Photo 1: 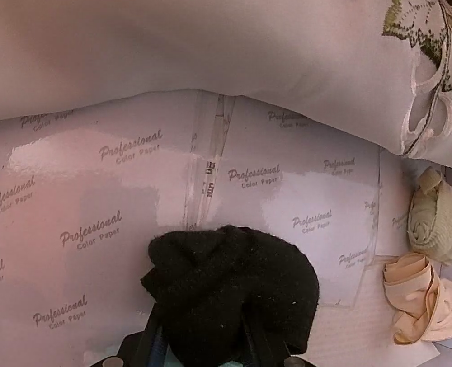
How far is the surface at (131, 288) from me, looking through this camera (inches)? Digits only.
4.8
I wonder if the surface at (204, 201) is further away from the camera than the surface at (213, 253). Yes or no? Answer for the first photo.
Yes
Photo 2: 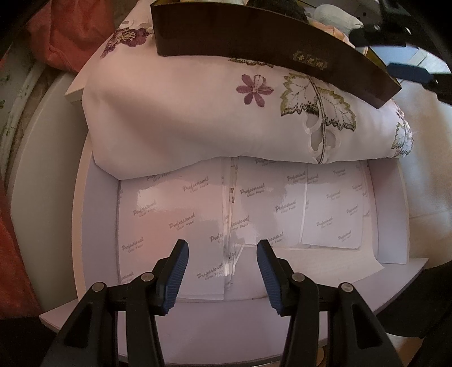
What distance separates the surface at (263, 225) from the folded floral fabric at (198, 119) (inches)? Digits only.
5.6
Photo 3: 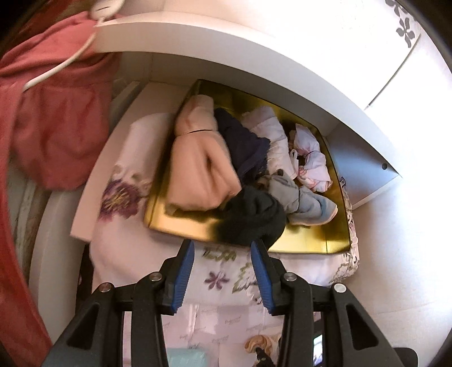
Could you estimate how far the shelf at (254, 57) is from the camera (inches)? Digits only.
3.9
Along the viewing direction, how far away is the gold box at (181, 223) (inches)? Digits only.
7.3
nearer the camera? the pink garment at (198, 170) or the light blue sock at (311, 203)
pink garment
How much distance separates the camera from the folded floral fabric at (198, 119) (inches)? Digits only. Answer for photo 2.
4.9
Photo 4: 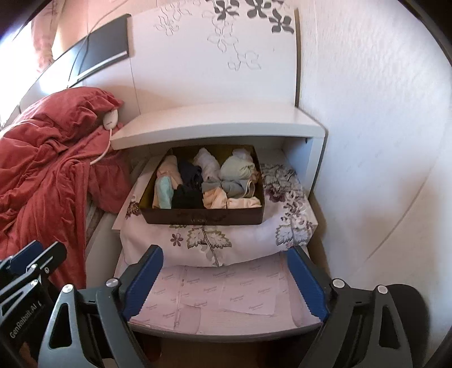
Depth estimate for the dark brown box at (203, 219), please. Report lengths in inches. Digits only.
14.3
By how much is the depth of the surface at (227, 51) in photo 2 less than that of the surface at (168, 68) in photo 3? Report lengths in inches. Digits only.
7.4
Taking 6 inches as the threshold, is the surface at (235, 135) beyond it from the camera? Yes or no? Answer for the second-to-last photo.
Yes
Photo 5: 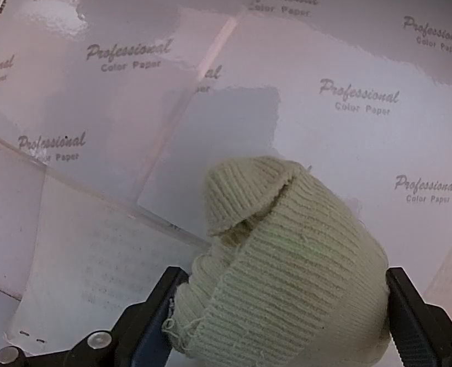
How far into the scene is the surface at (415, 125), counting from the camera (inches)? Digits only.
6.5
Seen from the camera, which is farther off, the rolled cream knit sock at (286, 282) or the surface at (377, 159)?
surface at (377, 159)
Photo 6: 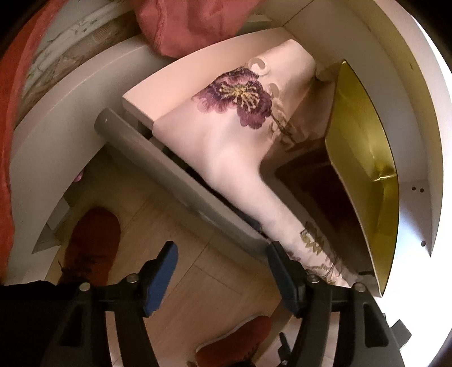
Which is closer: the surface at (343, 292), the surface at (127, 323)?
surface at (127, 323)
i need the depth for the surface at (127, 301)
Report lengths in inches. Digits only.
2.3
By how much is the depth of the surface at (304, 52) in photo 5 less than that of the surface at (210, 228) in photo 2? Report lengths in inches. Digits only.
1.6
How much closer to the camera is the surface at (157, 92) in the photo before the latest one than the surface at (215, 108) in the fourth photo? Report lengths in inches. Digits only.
11.3
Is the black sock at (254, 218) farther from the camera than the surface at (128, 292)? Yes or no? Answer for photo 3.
Yes
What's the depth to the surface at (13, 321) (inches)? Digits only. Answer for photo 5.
6.5
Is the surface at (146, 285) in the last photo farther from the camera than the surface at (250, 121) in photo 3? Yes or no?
No
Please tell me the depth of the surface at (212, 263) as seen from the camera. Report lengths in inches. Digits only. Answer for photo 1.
4.2
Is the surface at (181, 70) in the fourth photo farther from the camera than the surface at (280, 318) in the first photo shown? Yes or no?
Yes
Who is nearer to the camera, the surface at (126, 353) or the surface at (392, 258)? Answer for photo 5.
surface at (126, 353)
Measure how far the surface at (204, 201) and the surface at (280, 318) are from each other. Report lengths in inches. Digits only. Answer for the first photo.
2.6
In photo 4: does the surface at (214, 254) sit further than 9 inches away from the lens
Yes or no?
Yes
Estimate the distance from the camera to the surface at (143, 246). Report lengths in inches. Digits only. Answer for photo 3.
6.8
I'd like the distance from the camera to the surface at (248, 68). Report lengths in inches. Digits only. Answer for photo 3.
4.3
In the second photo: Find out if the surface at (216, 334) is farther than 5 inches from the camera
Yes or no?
Yes
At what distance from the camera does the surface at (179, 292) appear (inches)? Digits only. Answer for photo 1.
3.9
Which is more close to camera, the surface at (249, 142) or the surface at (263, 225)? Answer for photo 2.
surface at (249, 142)
